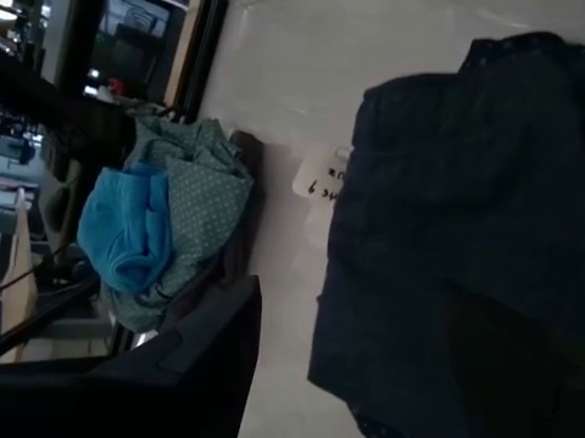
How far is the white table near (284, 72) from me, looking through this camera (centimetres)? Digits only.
44.8
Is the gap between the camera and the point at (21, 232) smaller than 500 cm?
yes
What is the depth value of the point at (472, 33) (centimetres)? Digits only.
27.0
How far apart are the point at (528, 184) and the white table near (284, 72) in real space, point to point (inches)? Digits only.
13.4
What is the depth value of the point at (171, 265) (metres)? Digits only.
0.427
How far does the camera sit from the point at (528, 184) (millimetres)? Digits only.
163
